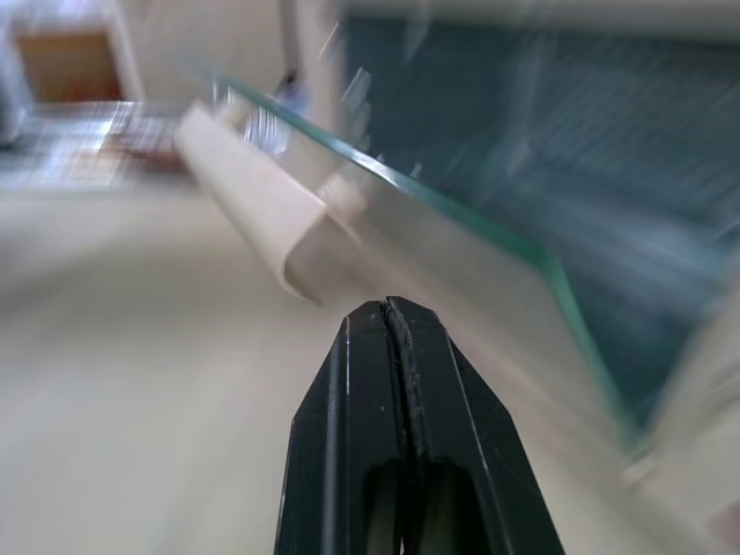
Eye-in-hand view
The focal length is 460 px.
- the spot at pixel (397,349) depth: 7.5cm.
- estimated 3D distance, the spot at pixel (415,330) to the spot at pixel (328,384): 1.7cm.
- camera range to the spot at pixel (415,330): 7.6cm.
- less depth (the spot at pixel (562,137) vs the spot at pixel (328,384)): The spot at pixel (328,384).
